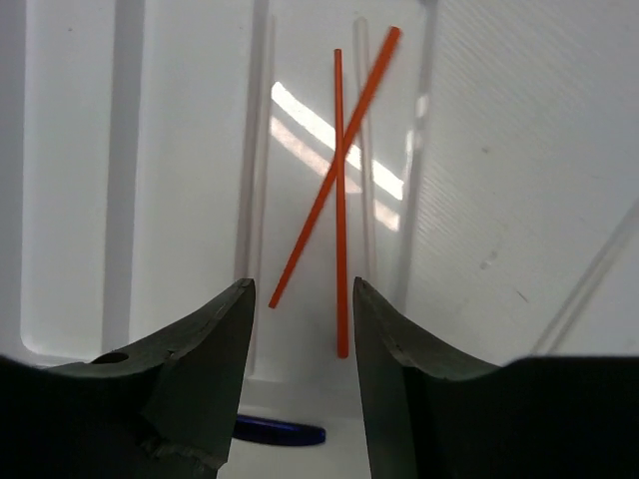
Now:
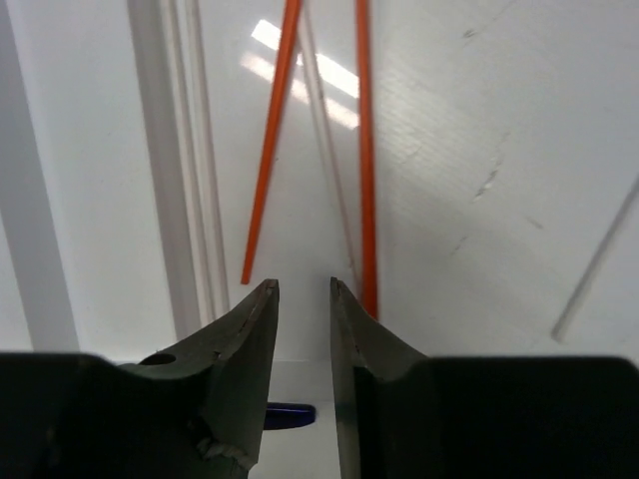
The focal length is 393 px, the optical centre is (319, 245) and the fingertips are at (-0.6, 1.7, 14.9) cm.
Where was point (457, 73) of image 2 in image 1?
[476, 176]
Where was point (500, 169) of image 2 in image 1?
[500, 251]
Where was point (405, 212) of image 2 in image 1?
[423, 274]
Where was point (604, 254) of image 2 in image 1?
[571, 327]
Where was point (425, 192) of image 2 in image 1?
[441, 260]
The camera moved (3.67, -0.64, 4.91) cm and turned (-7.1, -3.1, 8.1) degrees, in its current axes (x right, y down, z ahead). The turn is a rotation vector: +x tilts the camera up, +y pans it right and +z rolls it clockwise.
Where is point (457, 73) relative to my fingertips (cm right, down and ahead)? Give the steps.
Match in image 1: (476, 176)
Lens distortion: small
Corrected for the turn = (476, 176) rotated by (7.1, 3.1, -8.1) degrees = (491, 98)
Shift in x = 491 - 457 = 34 px
Pixels from centre = 491 - 319 = 172 px
Depth = (focal length * move right - pixels from centre * move ahead) / shift = (393 * 3.67 - 172 * 4.91) / 34 = (1442.31 - 844.52) / 34 = 597.79 / 34 = 17.6 cm
Right of the camera ~ 6.2 cm
Down from the camera ~ -7.8 cm
From the fingertips = (right, down, depth) - fingertips = (6.2, -7.8, 17.6) - (-0.6, 1.7, 14.9) = (6.8, -9.5, 2.7) cm
Between the fingers? no
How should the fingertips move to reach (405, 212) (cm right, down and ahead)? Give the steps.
Match in image 1: (423, 274)
Lens distortion: small
Corrected for the turn = (423, 274) rotated by (7.1, 3.1, -8.1) degrees = (446, 209)
Shift in x = 446 - 405 = 41 px
Pixels from centre = 446 - 319 = 127 px
Depth = (focal length * move right - pixels from centre * move ahead) / shift = (393 * 3.67 - 127 * 4.91) / 41 = (1442.31 - 623.57) / 41 = 818.74 / 41 = 20.0 cm
Right of the camera = (x - centre x) * depth / focal length = (405 - 319) * 20.0 / 393 = 4.4 cm
Down from the camera = (y - centre y) * depth / focal length = (212 - 245) * 20.0 / 393 = -1.7 cm
From the fingertips = (right, down, depth) - fingertips = (4.4, -1.7, 20.0) - (-0.6, 1.7, 14.9) = (5.0, -3.4, 5.1) cm
Between the fingers? no
